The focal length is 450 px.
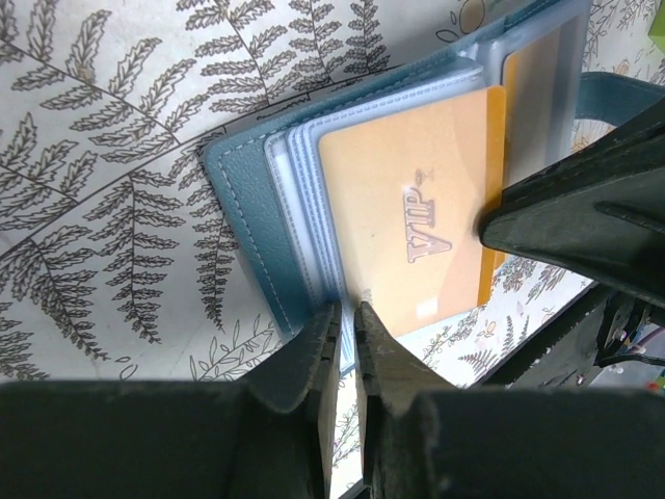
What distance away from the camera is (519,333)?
0.273 meters

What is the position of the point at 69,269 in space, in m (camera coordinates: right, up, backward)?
(-0.057, -0.004, -0.099)

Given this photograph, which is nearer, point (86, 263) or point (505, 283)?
point (86, 263)

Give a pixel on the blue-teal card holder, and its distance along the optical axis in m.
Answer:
[239, 197], 0.114 m

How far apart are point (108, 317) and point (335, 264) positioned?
0.062 meters

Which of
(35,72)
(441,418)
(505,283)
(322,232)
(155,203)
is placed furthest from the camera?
(505,283)

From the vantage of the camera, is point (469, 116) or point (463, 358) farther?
point (463, 358)

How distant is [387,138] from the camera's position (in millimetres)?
118

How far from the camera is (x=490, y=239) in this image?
14.2 centimetres

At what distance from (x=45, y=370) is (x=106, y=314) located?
1.8 cm

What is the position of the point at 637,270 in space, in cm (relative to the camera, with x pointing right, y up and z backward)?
(10.1, -0.7, -14.2)

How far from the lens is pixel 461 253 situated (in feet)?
0.497

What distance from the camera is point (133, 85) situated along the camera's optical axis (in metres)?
0.093

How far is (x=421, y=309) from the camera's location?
161mm

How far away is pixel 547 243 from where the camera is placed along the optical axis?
0.141 meters

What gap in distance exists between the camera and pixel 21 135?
85 millimetres

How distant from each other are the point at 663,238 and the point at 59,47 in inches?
6.55

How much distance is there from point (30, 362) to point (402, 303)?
10.7cm
